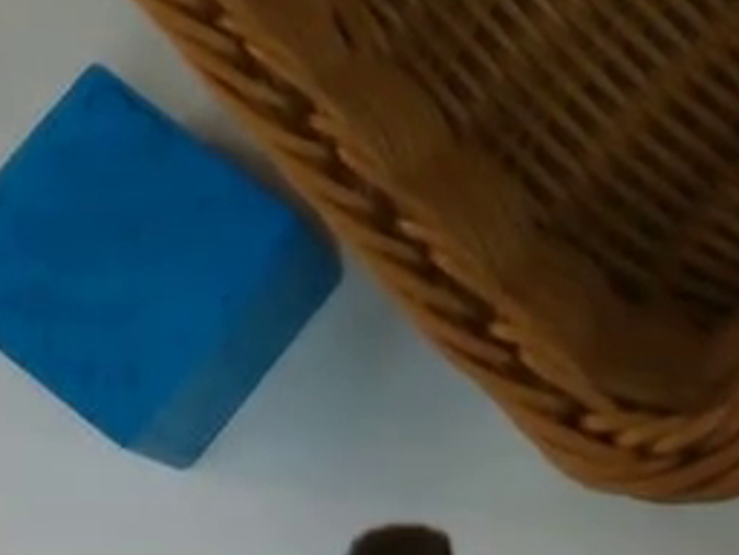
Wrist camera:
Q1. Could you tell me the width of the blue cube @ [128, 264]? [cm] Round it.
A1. 6

